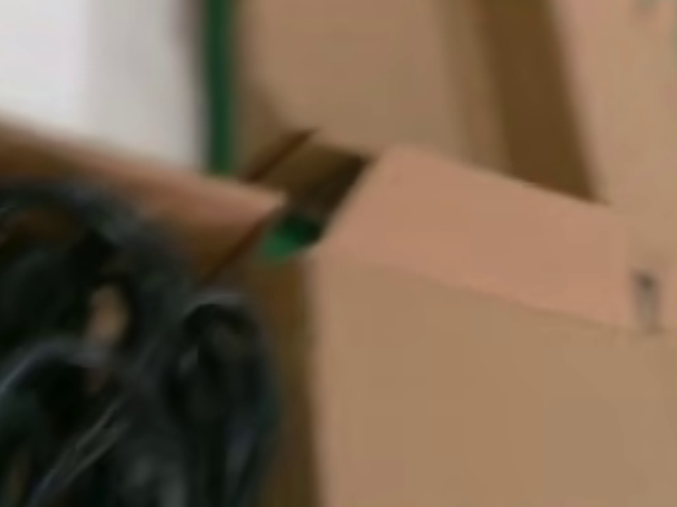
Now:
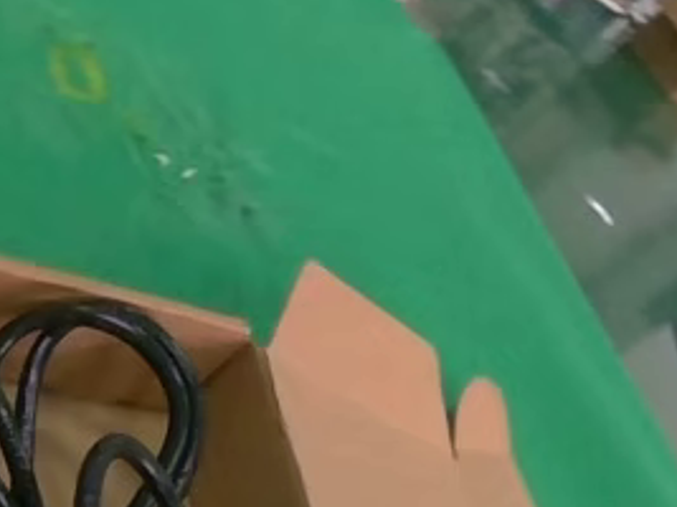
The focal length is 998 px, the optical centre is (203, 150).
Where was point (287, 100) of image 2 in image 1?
out of view
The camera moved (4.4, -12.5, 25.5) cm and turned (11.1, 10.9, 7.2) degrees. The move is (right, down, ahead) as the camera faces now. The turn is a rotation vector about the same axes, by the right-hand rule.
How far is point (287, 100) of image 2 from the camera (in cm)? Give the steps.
Same point in image 1: out of view, so can't triangulate
Depth ≈ 64.1 cm
